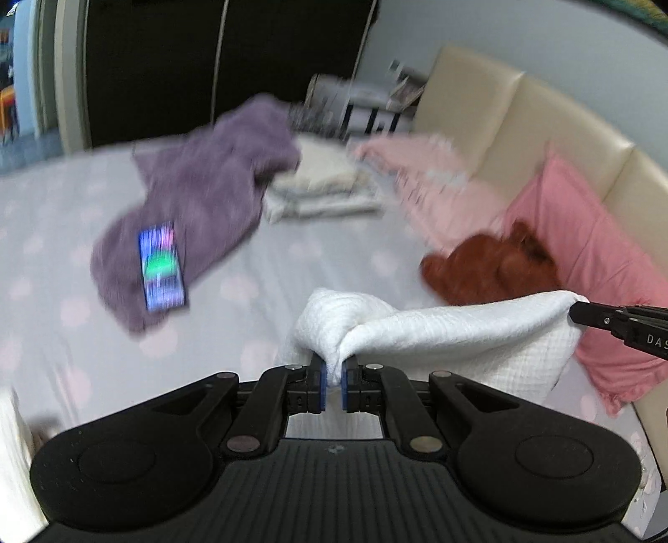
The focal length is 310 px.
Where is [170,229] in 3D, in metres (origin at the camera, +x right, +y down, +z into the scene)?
(-0.298, -0.090, 0.500)

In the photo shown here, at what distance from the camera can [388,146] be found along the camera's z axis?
1.019 meters

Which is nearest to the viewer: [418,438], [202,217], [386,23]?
[418,438]

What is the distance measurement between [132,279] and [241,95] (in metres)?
1.586

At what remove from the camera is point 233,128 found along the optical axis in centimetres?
70.2

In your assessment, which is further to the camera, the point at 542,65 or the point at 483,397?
the point at 542,65

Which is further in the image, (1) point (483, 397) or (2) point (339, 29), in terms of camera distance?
(2) point (339, 29)

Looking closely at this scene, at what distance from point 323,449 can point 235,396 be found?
0.037 m

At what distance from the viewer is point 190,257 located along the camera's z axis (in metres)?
0.512

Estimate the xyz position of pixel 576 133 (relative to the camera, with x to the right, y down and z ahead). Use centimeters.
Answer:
(69.7, -42.2, 62.4)

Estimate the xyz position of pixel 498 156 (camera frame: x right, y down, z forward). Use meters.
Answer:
(0.558, -0.420, 0.907)

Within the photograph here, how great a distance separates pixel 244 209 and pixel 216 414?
0.578 meters

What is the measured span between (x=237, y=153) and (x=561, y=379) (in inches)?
36.17

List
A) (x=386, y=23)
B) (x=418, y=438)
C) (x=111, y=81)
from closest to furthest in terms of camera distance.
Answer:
(x=418, y=438) < (x=111, y=81) < (x=386, y=23)

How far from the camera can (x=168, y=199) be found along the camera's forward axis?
1.702 ft

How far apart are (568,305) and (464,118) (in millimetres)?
1038

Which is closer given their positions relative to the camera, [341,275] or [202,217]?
[202,217]

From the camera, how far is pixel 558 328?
8.20 inches

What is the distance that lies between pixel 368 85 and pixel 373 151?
79.2cm

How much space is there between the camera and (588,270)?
1.967ft

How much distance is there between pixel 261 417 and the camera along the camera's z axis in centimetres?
7.1

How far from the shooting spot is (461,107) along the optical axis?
3.241 ft

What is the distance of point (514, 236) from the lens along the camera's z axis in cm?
68.2
